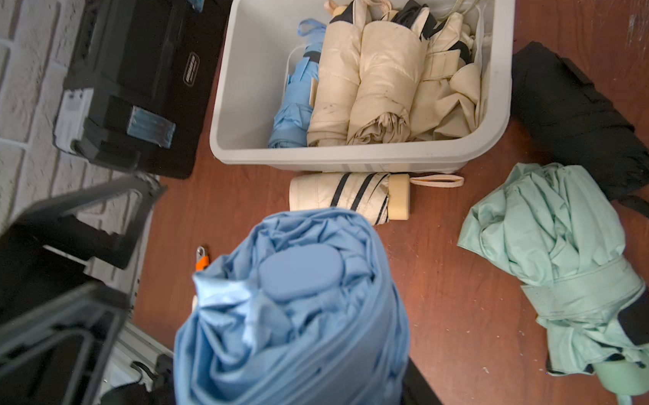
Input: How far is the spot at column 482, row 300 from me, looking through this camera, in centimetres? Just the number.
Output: 28.0
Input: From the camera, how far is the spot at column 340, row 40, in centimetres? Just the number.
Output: 30.2
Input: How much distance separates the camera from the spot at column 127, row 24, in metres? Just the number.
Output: 0.413
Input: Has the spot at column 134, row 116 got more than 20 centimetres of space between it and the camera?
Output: Yep
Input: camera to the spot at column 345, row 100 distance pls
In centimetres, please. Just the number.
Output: 29.5
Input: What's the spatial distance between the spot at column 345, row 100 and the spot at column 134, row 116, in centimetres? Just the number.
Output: 37.1
